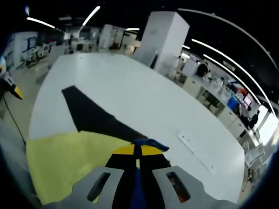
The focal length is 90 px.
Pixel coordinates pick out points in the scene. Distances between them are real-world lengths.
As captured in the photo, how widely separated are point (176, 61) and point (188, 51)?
4.073 meters

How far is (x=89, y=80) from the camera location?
53.0 cm

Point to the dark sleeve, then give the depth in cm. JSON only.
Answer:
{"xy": [91, 116], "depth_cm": 32.3}

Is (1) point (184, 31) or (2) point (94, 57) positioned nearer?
(2) point (94, 57)

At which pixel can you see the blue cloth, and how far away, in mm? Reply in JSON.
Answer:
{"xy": [151, 142], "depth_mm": 125}

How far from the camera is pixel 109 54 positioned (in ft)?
4.478

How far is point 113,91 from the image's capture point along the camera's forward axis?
0.498 meters

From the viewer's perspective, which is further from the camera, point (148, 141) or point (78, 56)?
point (78, 56)

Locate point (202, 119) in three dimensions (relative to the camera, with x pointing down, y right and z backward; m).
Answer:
(0.107, 0.456, -0.531)

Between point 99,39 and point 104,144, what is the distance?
589.1 cm

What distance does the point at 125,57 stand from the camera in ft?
4.718

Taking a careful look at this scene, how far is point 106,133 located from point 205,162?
431 millimetres

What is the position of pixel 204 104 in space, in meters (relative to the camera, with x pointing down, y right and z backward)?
(-0.017, 2.189, -2.511)

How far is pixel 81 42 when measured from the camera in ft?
11.393

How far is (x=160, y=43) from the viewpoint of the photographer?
7.203 feet

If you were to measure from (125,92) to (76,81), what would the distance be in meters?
0.330

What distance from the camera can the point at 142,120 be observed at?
384mm

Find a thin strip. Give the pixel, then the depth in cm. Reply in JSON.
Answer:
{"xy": [196, 150], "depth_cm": 31.8}

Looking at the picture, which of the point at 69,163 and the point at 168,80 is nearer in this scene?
the point at 69,163

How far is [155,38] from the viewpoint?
2.262m
